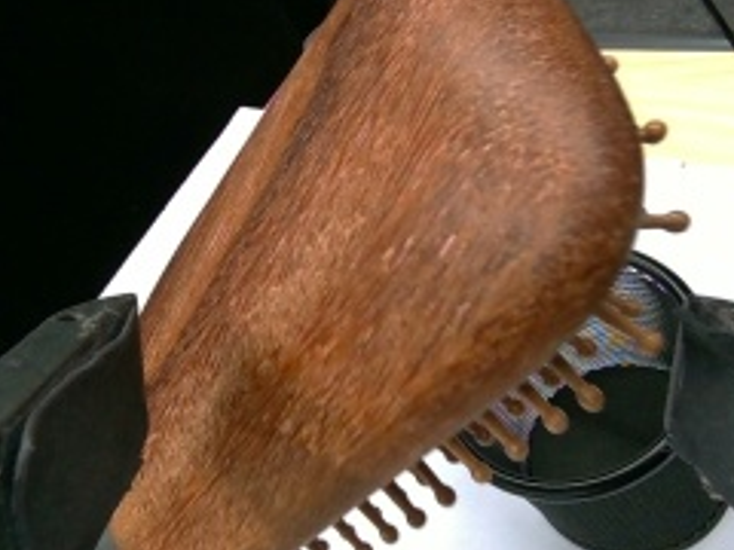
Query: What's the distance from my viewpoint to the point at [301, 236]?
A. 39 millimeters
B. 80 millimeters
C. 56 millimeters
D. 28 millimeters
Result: B. 80 millimeters
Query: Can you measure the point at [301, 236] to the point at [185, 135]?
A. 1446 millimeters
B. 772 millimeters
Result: A. 1446 millimeters
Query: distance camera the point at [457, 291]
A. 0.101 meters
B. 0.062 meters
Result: B. 0.062 meters
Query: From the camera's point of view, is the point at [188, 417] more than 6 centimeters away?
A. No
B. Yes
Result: B. Yes
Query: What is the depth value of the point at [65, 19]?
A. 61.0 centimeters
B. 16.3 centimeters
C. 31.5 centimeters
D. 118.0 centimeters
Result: D. 118.0 centimeters
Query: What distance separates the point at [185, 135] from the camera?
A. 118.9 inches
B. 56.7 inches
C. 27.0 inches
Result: B. 56.7 inches
